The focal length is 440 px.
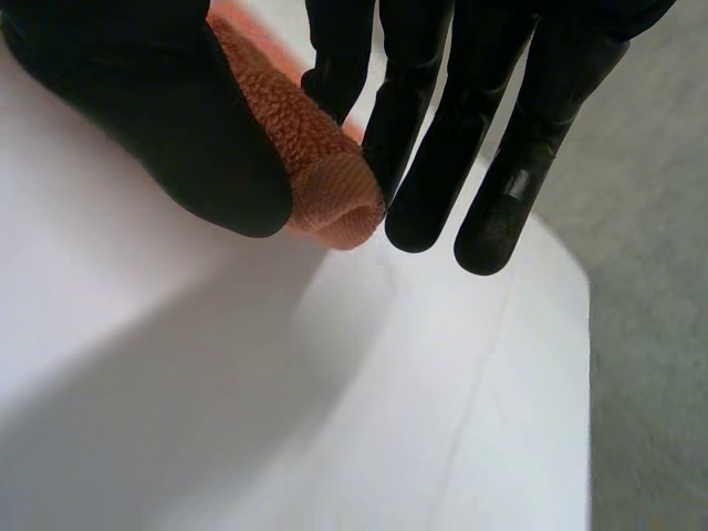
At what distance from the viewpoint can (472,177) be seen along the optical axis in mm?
582

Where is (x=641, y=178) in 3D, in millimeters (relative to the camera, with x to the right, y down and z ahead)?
(389, -111, 577)

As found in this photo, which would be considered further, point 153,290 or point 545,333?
point 545,333

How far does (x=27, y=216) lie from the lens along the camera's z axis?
0.198 metres

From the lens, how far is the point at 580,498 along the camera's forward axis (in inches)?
12.93

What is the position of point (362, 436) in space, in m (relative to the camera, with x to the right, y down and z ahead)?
(0.007, 0.095, 0.238)

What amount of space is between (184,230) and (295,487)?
0.485 feet

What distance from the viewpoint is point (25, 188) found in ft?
0.675

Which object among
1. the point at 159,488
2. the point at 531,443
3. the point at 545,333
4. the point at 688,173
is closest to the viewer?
the point at 159,488

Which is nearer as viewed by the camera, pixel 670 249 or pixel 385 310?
pixel 385 310

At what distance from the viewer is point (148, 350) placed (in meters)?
0.197

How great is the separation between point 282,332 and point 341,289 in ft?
0.206

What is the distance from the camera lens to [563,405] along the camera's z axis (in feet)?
1.264

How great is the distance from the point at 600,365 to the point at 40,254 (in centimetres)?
78.4

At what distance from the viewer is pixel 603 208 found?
614mm

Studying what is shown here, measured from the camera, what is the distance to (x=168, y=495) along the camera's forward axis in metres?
0.168

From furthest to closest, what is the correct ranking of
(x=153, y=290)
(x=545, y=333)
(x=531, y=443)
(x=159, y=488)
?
(x=545, y=333)
(x=531, y=443)
(x=153, y=290)
(x=159, y=488)

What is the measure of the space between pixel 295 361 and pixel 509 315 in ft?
0.839

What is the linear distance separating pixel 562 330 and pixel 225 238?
1.264ft

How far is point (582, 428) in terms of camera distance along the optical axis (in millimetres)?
384

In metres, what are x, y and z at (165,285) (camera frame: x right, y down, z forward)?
(-0.094, 0.012, 0.220)

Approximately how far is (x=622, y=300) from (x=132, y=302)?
0.687 metres

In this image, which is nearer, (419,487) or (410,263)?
(419,487)
